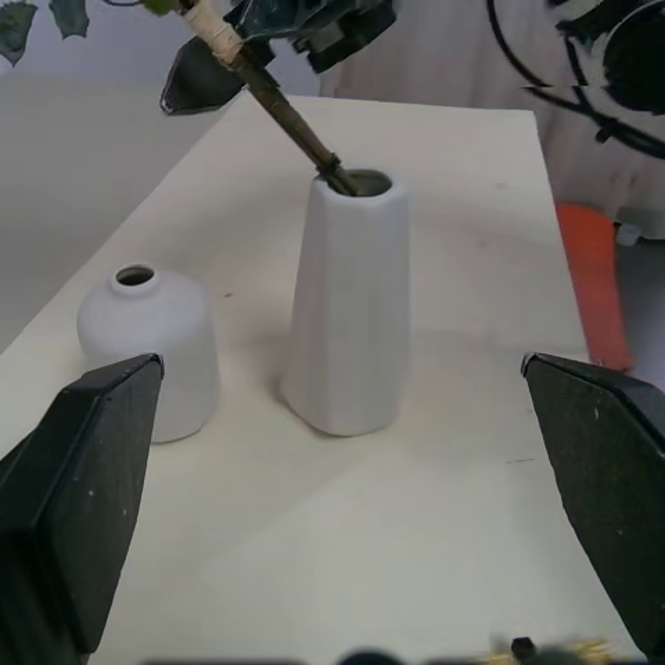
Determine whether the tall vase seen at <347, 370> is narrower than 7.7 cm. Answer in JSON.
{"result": true}

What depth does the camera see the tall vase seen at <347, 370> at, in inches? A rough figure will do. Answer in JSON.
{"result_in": 11}

